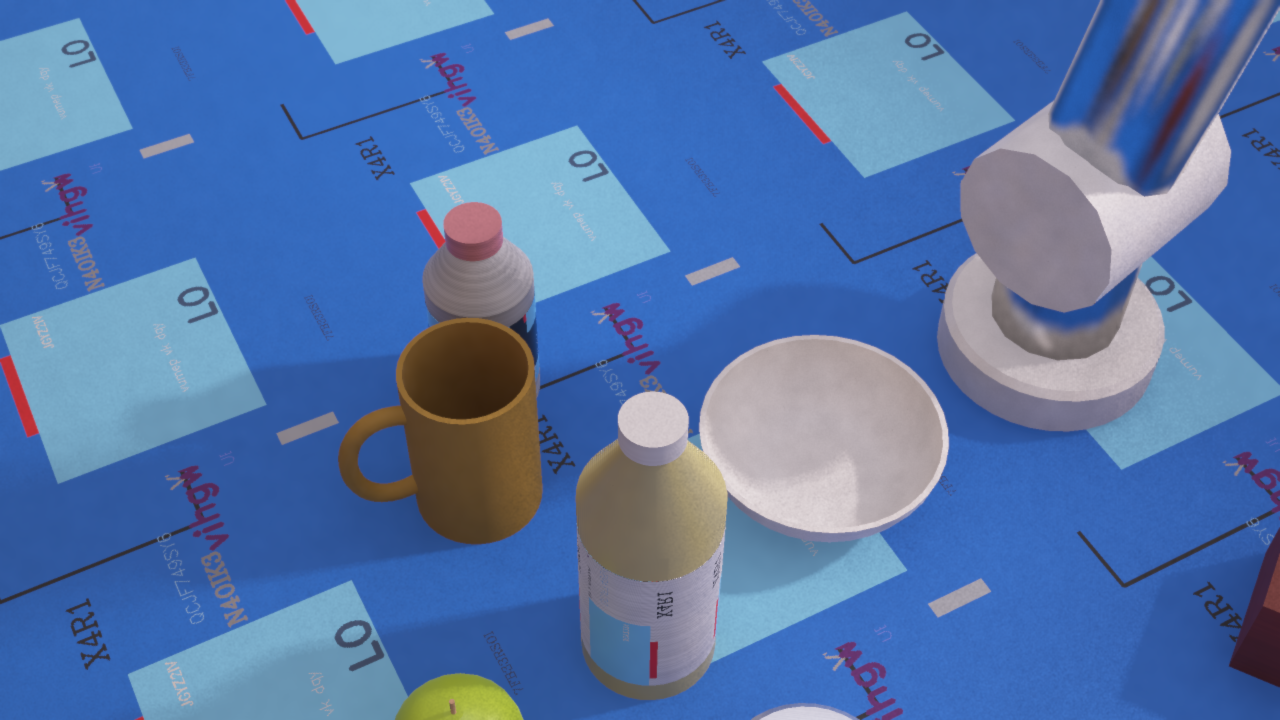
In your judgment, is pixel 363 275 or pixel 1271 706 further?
pixel 363 275

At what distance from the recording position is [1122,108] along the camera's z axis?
76.3 cm

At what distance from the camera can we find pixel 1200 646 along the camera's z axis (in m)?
0.83

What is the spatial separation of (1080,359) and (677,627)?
11.76 inches

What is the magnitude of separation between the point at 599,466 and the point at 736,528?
0.17 meters

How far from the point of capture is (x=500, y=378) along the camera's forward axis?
2.820 feet

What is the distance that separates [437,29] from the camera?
3.750 ft

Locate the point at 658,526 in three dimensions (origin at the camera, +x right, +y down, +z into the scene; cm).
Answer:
(0.8, 7.2, 70.6)

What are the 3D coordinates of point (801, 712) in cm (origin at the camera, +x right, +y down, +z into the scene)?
(7.6, 16.6, 76.7)

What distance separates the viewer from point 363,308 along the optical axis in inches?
38.38

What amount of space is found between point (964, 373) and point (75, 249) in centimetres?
54.3

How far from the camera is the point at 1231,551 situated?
868mm

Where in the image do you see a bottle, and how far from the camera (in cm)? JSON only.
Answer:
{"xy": [650, 553], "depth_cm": 71.1}

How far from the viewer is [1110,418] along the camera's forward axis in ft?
3.00

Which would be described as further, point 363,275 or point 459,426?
point 363,275

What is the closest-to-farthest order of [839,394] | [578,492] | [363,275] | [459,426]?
[578,492] < [459,426] < [839,394] < [363,275]

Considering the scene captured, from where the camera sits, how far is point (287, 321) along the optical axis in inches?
38.10

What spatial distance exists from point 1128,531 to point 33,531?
58.6cm
